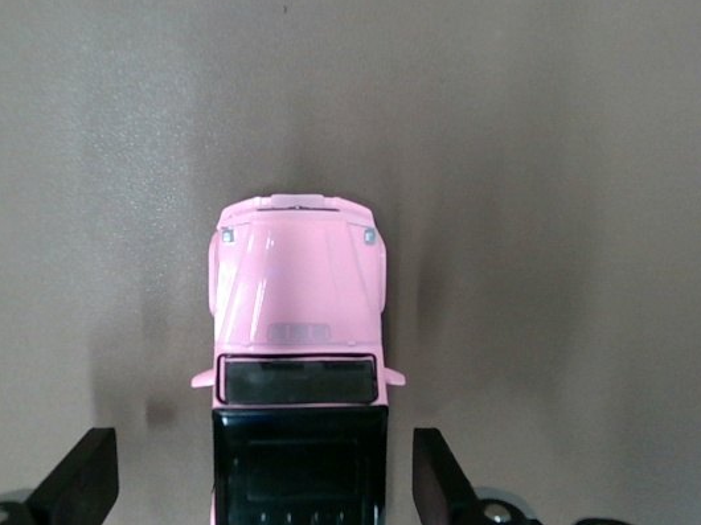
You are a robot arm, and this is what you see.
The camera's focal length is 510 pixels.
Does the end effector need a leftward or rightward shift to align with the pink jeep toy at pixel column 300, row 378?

I'm going with right.

